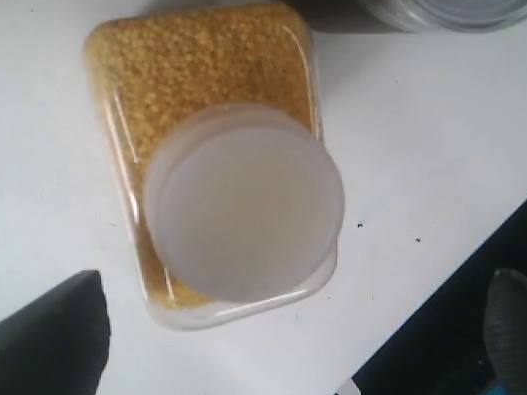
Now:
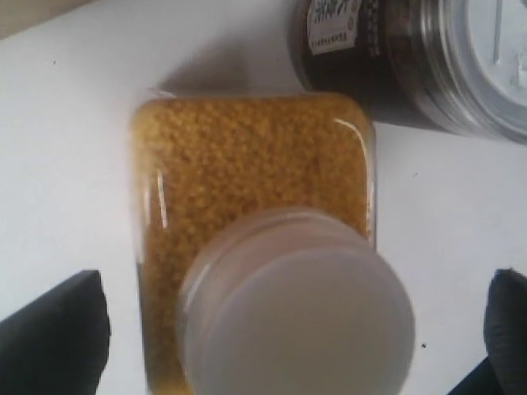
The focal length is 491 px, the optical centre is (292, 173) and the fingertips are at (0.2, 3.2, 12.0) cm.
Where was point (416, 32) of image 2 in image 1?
out of view
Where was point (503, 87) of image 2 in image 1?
out of view
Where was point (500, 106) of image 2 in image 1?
out of view
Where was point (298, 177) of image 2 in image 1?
[243, 79]
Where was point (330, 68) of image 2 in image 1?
out of view
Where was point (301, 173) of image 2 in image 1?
[245, 75]
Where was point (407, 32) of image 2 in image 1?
out of view
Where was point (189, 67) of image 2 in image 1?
out of view
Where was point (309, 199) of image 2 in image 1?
[255, 98]
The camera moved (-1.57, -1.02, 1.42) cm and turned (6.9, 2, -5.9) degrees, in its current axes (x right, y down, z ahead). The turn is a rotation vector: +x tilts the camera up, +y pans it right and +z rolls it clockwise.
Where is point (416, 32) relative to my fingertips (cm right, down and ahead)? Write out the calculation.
Match in image 1: out of view, so can't triangulate
Depth by eye ~ 13.3 cm
Right of the camera = (x - centre x) * depth / focal length = (416 - 292) * 13.3 / 491 = 3.4 cm
Down from the camera = (y - centre y) * depth / focal length = (32 - 173) * 13.3 / 491 = -3.8 cm
Offset = (right, down, depth) - fingertips = (3.4, -3.8, 13.3) - (0.2, 3.2, 12.0) = (3.2, -7.0, 1.3) cm
Between the fingers? no
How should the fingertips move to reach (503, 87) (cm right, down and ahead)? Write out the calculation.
Match in image 1: out of view, so can't triangulate
Depth by eye ~ 13.4 cm
Right of the camera = (x - centre x) * depth / focal length = (503 - 292) * 13.4 / 491 = 5.8 cm
Down from the camera = (y - centre y) * depth / focal length = (87 - 173) * 13.4 / 491 = -2.3 cm
Offset = (right, down, depth) - fingertips = (5.8, -2.3, 13.4) - (0.2, 3.2, 12.0) = (5.6, -5.5, 1.4) cm
Between the fingers? no
